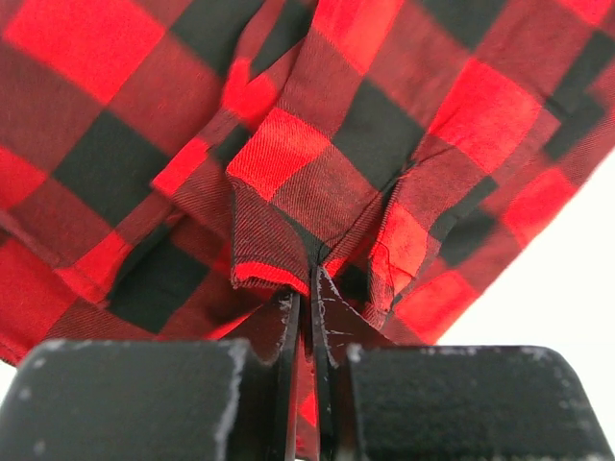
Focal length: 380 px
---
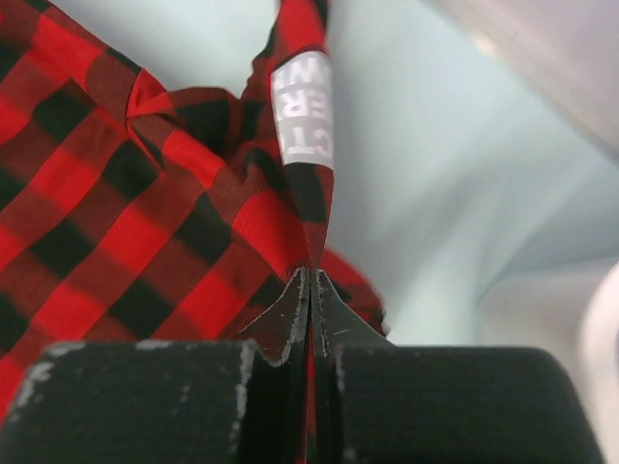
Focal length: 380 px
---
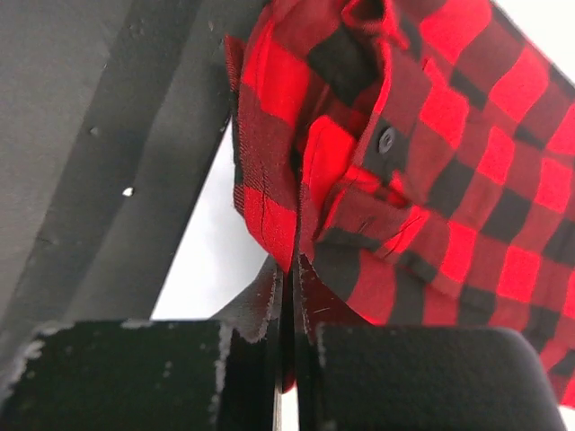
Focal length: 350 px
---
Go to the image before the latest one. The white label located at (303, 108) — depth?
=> 23.1 centimeters.
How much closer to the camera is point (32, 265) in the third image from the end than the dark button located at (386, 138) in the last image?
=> 4.4 centimeters.
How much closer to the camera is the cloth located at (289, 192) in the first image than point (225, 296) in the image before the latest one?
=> 13.0 centimeters.
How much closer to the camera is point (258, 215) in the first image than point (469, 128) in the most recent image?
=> 10.4 centimeters.
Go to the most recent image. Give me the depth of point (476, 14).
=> 23.3 centimeters.
